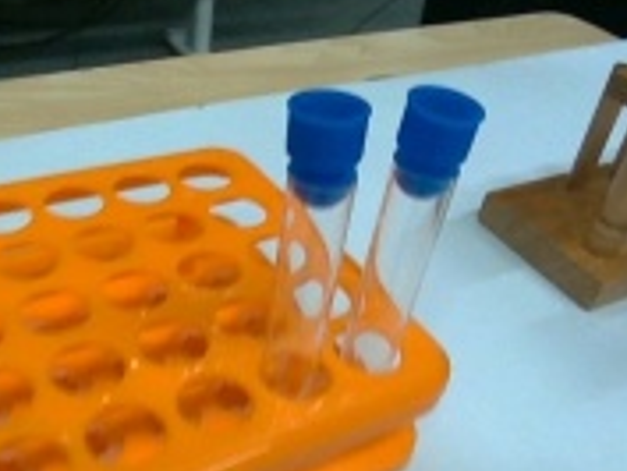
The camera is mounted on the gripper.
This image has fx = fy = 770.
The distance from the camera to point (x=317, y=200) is 15.8cm.
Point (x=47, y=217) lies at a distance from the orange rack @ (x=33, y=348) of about 5.5cm.
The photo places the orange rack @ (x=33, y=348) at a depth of 17.8cm.
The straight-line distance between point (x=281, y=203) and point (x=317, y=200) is 9.0cm.
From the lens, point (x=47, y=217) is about 22.2cm away.
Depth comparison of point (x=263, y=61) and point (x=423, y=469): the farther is point (x=263, y=61).
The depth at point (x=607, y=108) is 33.5cm.
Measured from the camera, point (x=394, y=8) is 250.5cm away.
